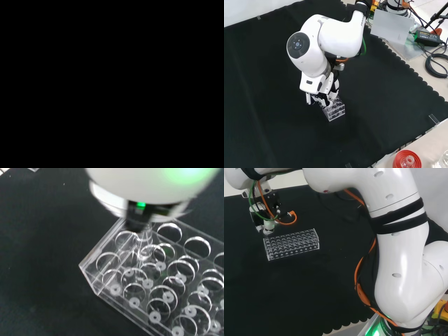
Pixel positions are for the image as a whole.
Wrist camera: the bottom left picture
I'd like the distance from the camera to the surface at (x=85, y=208). Round it.
Roughly 28 cm

depth check: the surface at (x=95, y=262) beyond the surface at (x=108, y=329)? Reply YES or NO.
NO

What's the range from the camera to the surface at (x=4, y=315)? Round it.
Roughly 22 cm

does the surface at (x=73, y=259) exceed 42 cm in distance from the camera
Reply YES or NO.
NO

Estimate the real-world distance between the surface at (x=59, y=321) and the surface at (x=108, y=329). Round it.
Roughly 5 cm

